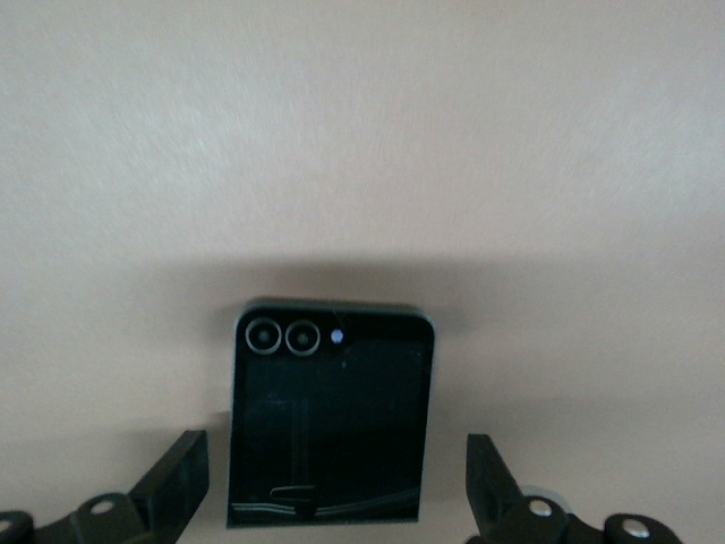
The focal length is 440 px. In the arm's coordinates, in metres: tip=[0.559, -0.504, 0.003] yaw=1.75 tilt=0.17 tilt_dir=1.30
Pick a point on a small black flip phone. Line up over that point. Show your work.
Small black flip phone: pixel (331, 421)
Where the gripper would land: (338, 442)
Error right in the image ≈ -0.003 m
Error up in the image ≈ 0.009 m
Image right, in the arm's axes = (cos(yaw), sin(yaw)) = (cos(1.75), sin(1.75)) = (-0.178, 0.984)
Image up, in the arm's axes = (-sin(yaw), cos(yaw)) = (-0.984, -0.178)
Move = error right × image right + error up × image up = -0.003 × (-0.178, 0.984) + 0.009 × (-0.984, -0.178) = (-0.008, -0.005) m
New position = tip + move = (0.559, -0.504) + (-0.008, -0.005) = (0.551, -0.509) m
Distance to move = √((-0.008)² + (-0.005)²) = 0.009 m
Lined up already (within 0.02 m)? 0.009 < 0.02, so yes
